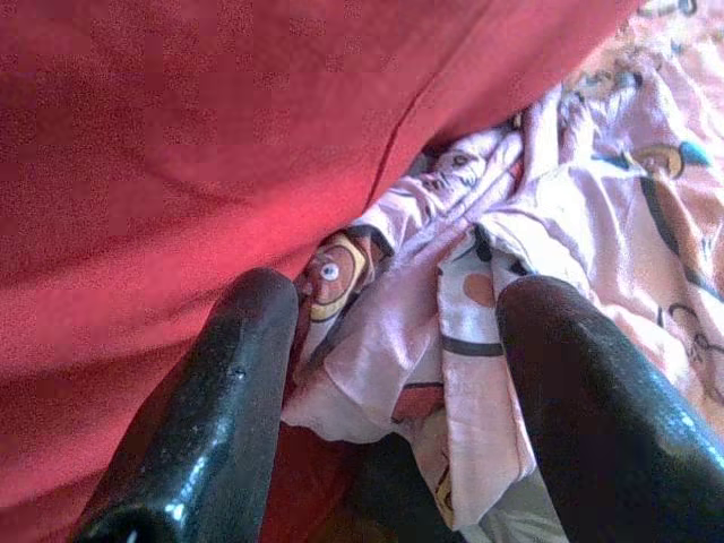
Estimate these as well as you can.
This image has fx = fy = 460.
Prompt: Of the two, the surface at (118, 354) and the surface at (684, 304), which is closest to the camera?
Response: The surface at (118, 354) sits closer.

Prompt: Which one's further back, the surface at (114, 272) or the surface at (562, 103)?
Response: The surface at (562, 103) is deeper.

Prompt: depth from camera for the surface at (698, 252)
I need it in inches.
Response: Maybe 14.9 inches.

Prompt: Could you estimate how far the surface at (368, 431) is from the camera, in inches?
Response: Somewhere near 14.4 inches.

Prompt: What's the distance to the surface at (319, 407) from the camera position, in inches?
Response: The depth is 13.2 inches.

